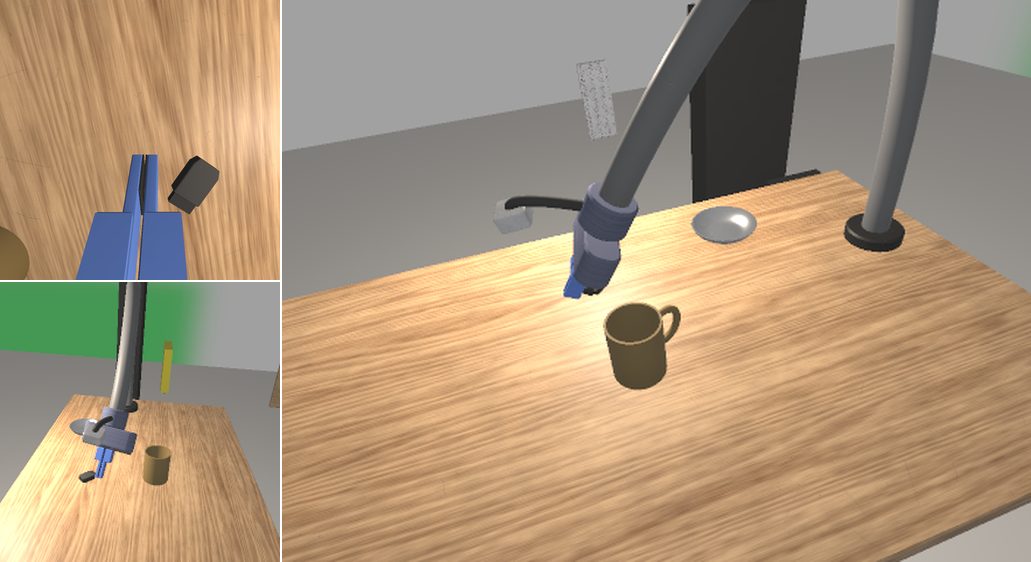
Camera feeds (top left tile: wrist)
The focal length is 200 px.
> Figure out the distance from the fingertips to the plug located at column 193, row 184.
Approximately 4.4 centimetres.
